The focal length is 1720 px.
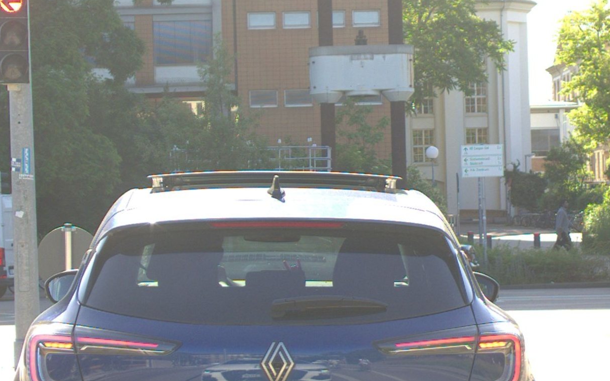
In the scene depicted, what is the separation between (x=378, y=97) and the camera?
67825 mm

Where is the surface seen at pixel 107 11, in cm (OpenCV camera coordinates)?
(-631, -569, 5512)

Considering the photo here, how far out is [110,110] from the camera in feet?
208

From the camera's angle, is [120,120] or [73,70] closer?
[73,70]

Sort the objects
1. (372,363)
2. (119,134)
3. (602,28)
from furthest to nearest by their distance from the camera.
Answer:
1. (602,28)
2. (119,134)
3. (372,363)

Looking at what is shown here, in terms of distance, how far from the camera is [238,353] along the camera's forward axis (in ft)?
16.4

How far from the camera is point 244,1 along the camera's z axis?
79998 mm

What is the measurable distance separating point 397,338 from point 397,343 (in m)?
0.02

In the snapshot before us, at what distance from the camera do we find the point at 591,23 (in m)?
79.0

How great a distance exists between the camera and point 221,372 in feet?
15.7

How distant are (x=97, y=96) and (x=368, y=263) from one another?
160 feet

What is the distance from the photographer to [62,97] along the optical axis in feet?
174

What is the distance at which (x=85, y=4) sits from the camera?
54924 millimetres

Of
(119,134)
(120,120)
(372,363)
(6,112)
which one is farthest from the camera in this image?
(120,120)

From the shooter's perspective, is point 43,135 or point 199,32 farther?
point 199,32

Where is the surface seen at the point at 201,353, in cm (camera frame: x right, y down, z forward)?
(-30, 48, 504)

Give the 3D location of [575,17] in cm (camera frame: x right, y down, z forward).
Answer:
(1240, -787, 7856)

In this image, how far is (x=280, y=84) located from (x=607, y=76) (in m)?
15.0

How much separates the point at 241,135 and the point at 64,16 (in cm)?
1477

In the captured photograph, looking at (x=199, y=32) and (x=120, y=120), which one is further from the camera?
(x=199, y=32)

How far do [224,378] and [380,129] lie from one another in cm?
6475

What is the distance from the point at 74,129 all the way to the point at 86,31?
3.39 meters

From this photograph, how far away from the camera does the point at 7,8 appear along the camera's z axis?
2067 inches
